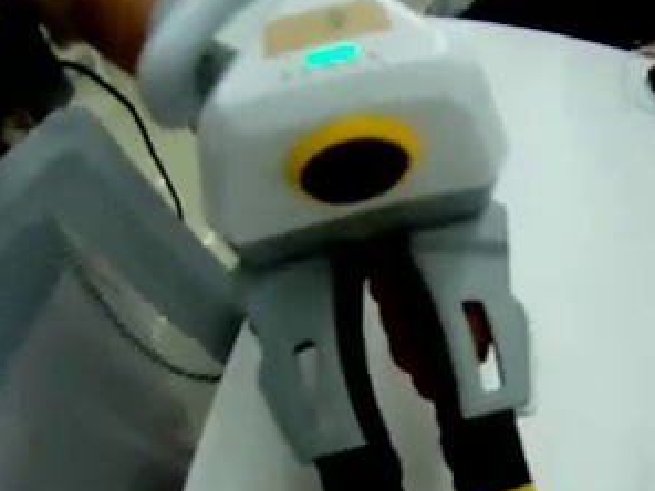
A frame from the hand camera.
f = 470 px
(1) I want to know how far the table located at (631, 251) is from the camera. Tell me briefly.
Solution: Maybe 265 mm.
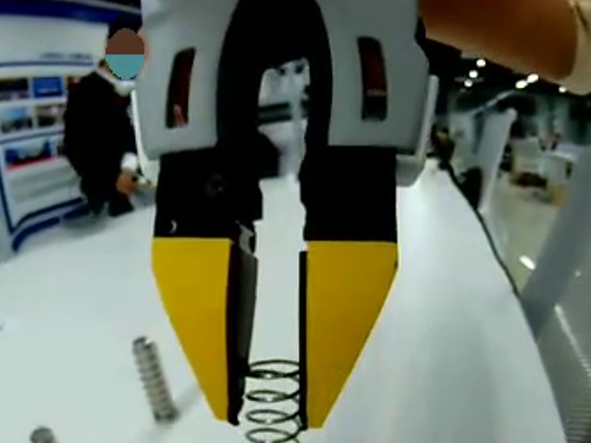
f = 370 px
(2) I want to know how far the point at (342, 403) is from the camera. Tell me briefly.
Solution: Maybe 210 mm.
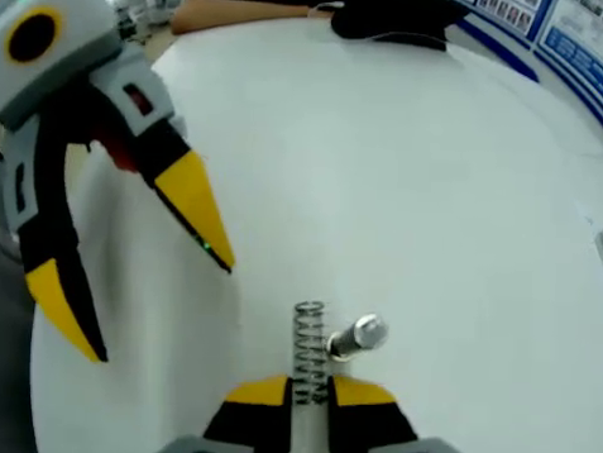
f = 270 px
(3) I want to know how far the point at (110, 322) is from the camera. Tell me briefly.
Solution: Maybe 127 mm.
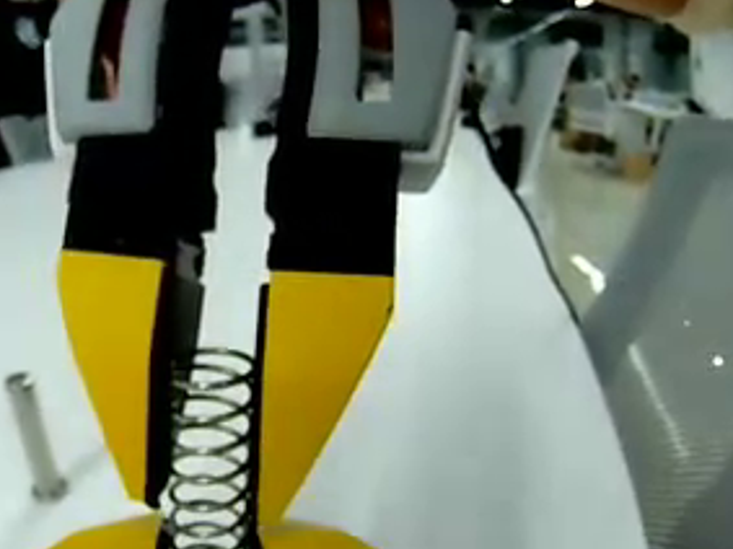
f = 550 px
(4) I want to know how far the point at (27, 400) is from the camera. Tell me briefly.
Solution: Maybe 172 mm.
